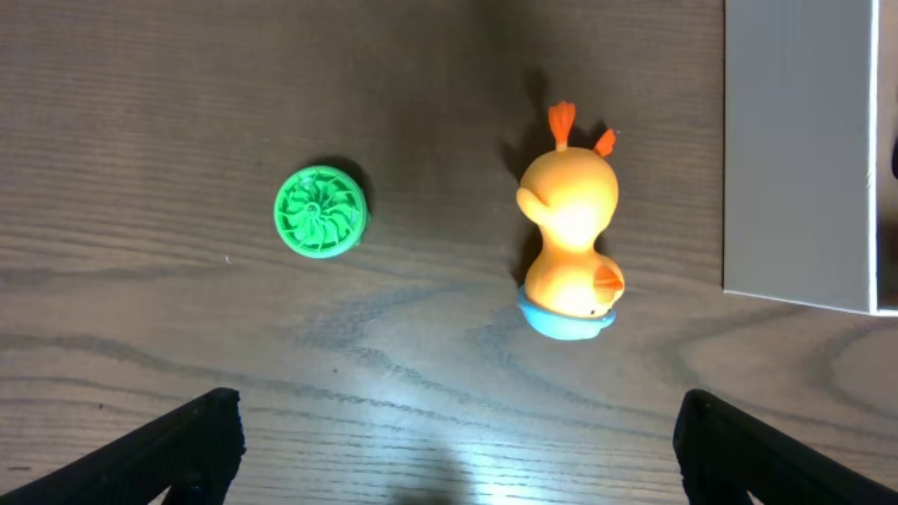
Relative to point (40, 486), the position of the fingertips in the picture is higher.
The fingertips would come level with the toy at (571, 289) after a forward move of 13.0 centimeters.
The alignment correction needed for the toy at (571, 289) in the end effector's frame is 6.1 centimeters right and 4.7 centimeters down.
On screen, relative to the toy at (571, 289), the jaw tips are lower.
